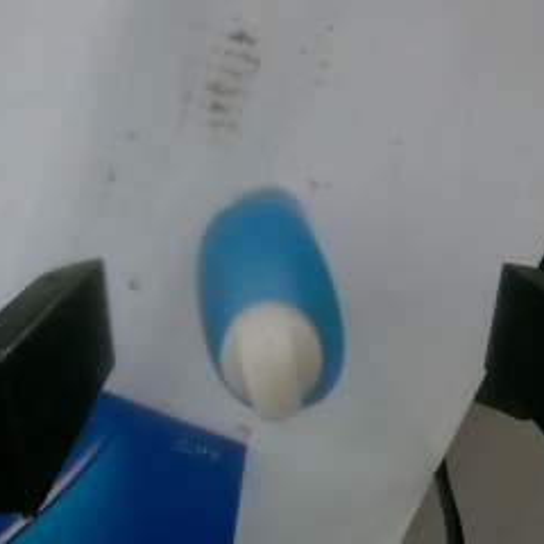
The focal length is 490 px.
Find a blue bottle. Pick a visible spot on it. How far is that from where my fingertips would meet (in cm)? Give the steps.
Where the fingertips would meet: at (293, 305), depth ≈ 11.4 cm
Blue bottle: at (266, 289), depth ≈ 17.1 cm
Forward = object depth - fingertip depth = 17.1 - 11.4 = 5.7 cm
Right of the fingertips ≈ -0.5 cm
Down from the fingertips ≈ -0.2 cm
Total distance = sqrt(forward^2 + right^2 + down^2) = sqrt(5.7^2 + (-0.5)^2 + (-0.2)^2) = 5.7 cm
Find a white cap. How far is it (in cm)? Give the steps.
Position in the image: (270, 345)
Edges: (231, 324), (312, 389)
Size in pixels = sqrt((312 - 231)^2 + (389 - 324)^2) = 104 px
Real size ≈ 3.3 cm
Distance from the camera = focal length * real size / size in pixels = 490 * 3.3 / 104 = 15.5 cm
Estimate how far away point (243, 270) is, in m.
0.178
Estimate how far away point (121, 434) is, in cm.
32.7
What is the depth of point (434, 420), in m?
0.357
